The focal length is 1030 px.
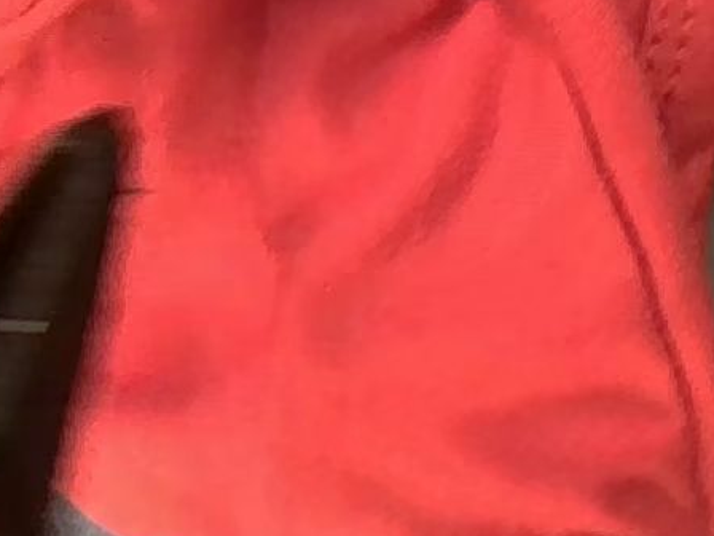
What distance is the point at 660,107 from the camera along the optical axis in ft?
0.36

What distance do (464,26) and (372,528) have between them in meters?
0.06

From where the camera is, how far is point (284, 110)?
0.12m

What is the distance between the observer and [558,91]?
0.10 m

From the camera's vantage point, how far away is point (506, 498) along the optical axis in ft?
0.37

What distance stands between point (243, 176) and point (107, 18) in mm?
28

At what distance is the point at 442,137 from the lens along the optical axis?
11.0 cm

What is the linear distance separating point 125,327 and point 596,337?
6.9cm

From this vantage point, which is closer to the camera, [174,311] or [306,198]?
[306,198]

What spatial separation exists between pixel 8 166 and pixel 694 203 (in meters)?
0.10

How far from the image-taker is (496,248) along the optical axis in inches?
4.38

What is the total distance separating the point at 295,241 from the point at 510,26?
3.4 centimetres

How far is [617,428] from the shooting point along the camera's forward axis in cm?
11.1

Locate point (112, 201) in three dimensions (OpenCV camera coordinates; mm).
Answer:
(-25, -7, 104)

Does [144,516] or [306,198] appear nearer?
[306,198]

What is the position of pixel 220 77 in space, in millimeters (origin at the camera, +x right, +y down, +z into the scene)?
(-17, -24, 126)

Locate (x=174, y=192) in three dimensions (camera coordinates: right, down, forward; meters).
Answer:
(-0.024, -0.010, 0.135)

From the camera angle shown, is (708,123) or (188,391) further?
(188,391)

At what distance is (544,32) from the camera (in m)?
0.10

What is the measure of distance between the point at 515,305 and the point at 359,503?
0.03 m

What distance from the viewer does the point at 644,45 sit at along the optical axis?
107 mm
